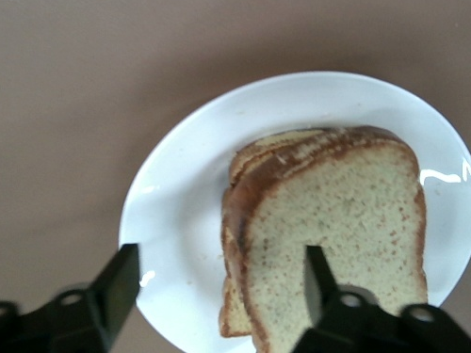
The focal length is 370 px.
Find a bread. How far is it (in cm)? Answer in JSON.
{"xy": [342, 190], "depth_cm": 18.2}
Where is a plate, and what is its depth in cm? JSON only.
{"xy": [170, 216], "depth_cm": 21.2}
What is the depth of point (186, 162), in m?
0.201
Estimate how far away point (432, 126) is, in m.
0.205
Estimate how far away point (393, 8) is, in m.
0.212
